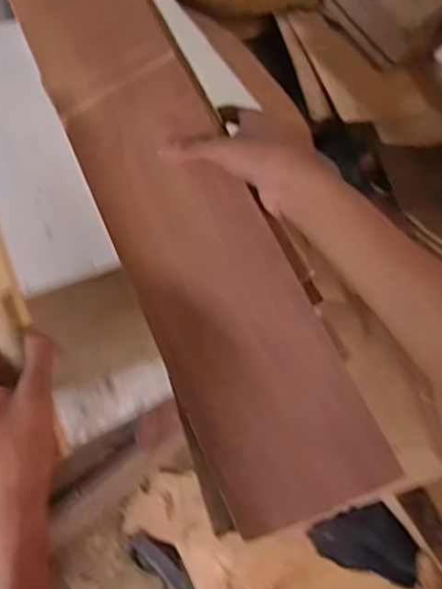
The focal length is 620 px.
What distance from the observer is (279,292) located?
1.586 ft

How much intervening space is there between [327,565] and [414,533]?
8.45 inches

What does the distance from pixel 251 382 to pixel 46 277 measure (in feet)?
0.77

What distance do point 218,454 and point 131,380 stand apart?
1.007 feet

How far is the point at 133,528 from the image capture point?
1534 millimetres

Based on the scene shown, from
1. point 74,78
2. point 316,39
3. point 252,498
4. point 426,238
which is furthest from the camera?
point 426,238

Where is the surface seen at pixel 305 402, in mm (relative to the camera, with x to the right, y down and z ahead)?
(60, 77, 467)

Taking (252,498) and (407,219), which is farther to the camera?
(407,219)

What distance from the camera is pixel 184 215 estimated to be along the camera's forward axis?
1.690ft

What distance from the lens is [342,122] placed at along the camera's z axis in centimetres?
122.1

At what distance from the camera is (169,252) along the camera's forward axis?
0.51 meters

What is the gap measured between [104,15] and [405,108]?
91.0 cm

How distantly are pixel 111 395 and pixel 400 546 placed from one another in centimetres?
106.1

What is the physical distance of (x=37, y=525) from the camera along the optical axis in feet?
1.25

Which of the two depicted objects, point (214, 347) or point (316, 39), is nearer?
point (214, 347)

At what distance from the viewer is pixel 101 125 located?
54.2cm

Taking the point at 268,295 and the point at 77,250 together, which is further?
the point at 77,250

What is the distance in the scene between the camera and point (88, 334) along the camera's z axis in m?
0.69

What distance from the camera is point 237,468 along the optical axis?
18.58 inches

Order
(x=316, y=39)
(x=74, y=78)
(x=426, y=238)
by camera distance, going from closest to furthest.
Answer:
(x=74, y=78) < (x=316, y=39) < (x=426, y=238)

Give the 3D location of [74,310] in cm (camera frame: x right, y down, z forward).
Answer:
(-16.3, 1.6, 67.6)

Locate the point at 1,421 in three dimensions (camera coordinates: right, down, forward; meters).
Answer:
(-0.139, 0.079, 0.386)
